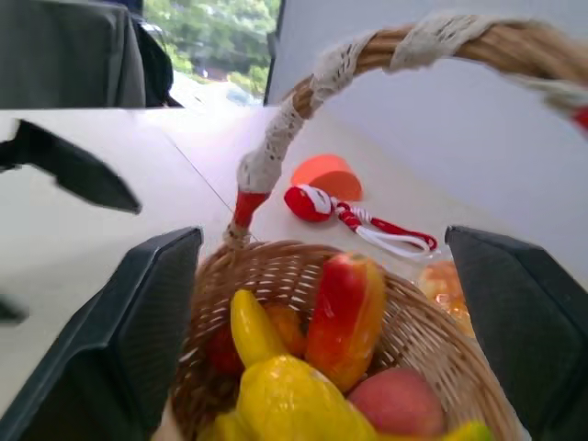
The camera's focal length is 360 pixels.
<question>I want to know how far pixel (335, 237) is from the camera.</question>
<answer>45.1 centimetres or so.</answer>
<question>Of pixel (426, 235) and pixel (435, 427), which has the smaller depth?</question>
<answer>Going with pixel (435, 427).</answer>
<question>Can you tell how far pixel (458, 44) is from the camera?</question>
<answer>Around 11.1 centimetres.</answer>
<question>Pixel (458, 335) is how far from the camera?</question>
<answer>Roughly 22.5 centimetres from the viewpoint.</answer>
